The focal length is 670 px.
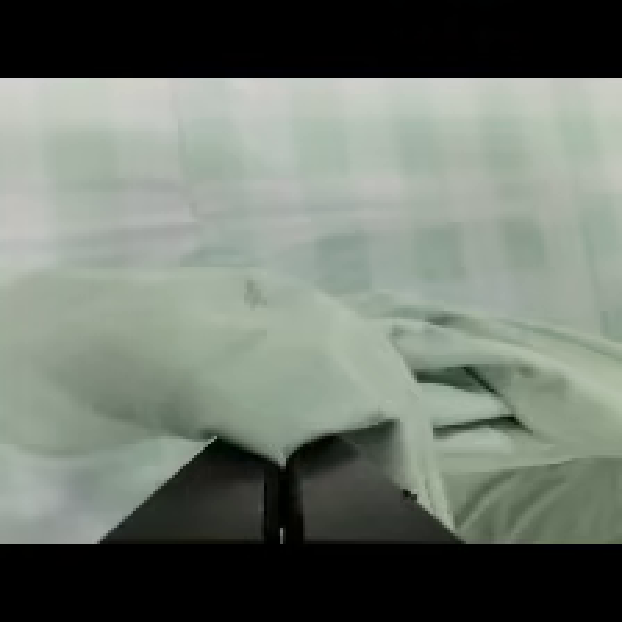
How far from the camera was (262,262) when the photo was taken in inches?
16.63

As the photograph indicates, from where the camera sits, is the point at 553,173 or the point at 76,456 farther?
the point at 553,173

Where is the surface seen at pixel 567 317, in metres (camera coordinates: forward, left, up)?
(0.511, -0.213, 0.003)

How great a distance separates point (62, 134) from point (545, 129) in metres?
0.370

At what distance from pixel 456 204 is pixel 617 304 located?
16.3 centimetres

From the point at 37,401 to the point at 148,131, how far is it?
6.84 inches

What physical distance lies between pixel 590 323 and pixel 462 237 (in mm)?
129

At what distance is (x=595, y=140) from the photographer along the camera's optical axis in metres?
0.553

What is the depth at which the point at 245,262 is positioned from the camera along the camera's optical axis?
41.8 centimetres

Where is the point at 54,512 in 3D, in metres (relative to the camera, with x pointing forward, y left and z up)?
(0.350, 0.124, -0.100)

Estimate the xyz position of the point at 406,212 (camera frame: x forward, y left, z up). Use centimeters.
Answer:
(47.0, -8.2, 7.7)

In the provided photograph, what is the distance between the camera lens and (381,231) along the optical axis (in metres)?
0.460

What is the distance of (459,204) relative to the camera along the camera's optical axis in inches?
19.28

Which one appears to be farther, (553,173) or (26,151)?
(553,173)

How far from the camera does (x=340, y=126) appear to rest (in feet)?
1.510

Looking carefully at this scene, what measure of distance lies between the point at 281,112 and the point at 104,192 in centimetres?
13.3

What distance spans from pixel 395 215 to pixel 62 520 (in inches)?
11.34

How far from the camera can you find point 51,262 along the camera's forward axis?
372mm

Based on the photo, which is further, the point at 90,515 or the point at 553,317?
the point at 553,317

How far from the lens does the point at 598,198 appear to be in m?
0.545

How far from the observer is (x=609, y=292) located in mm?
532
